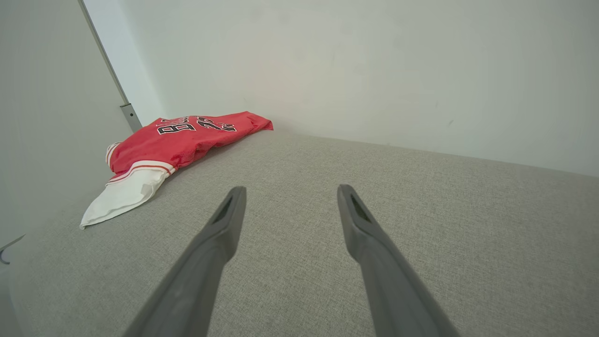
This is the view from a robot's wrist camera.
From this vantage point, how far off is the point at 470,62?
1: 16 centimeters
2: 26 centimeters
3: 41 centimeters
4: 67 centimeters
3
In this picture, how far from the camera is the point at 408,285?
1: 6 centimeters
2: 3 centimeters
1
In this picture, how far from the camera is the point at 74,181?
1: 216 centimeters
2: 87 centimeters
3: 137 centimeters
2
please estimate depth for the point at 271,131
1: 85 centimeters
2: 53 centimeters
2
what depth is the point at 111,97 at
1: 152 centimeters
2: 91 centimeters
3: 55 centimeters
2
